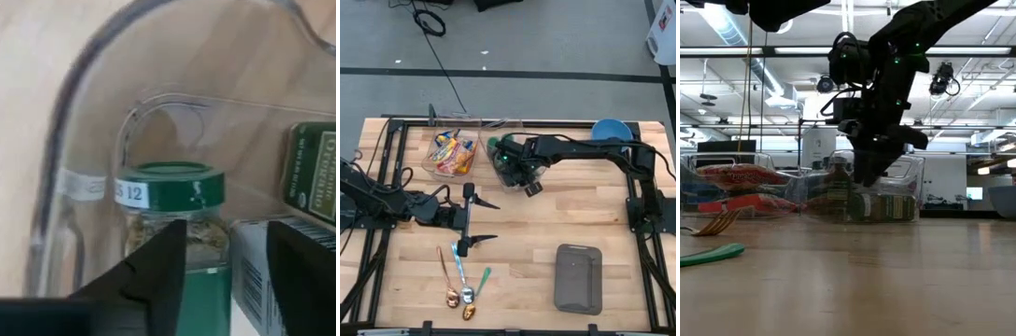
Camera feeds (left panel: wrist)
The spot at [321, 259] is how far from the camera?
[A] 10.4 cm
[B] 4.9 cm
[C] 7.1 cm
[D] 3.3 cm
[C] 7.1 cm
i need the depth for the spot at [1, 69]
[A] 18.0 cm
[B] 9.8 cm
[A] 18.0 cm
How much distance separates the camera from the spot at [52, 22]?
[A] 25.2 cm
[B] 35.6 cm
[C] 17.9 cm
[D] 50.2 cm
[C] 17.9 cm
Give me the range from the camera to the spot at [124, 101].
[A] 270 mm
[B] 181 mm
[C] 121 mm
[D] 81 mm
[B] 181 mm
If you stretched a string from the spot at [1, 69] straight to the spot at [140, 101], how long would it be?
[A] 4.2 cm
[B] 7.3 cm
[B] 7.3 cm
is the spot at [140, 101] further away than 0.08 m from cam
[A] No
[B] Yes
[B] Yes
